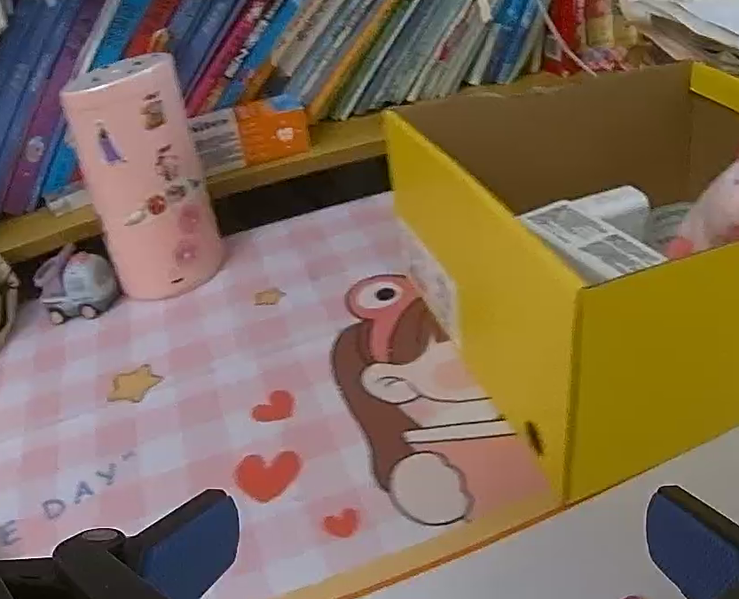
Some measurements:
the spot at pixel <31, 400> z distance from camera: 40 cm
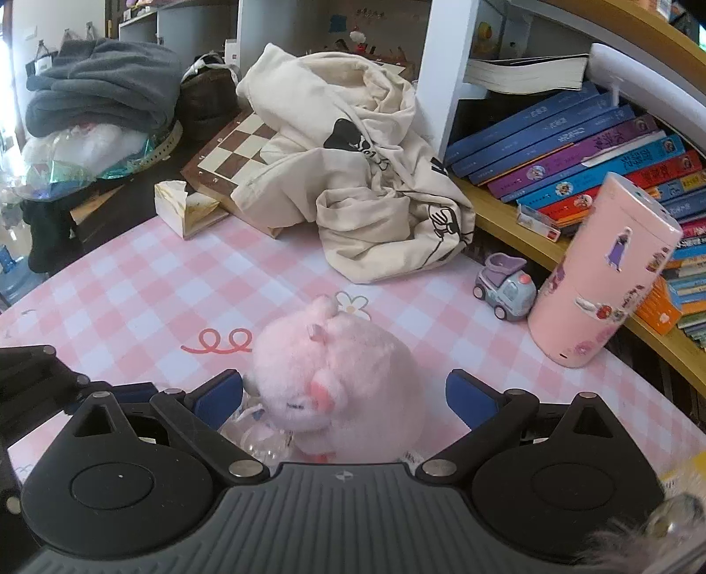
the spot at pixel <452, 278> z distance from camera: 32 cm
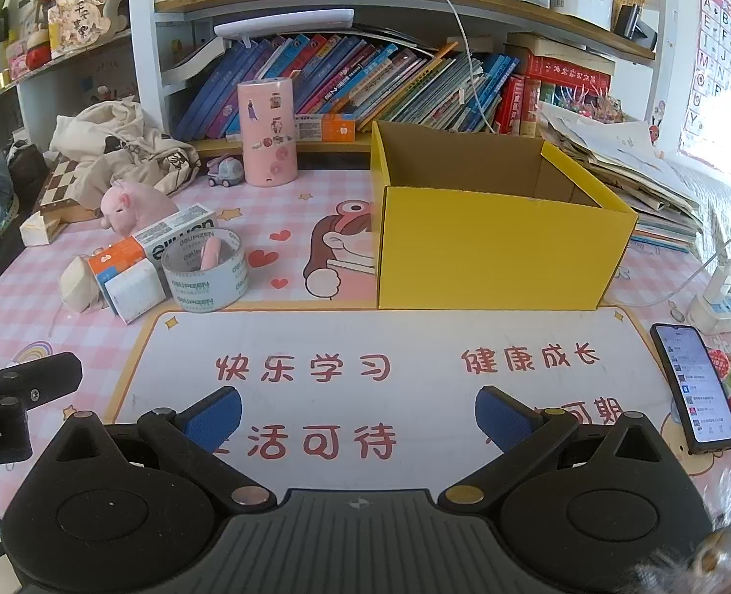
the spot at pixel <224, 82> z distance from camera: 56 cm
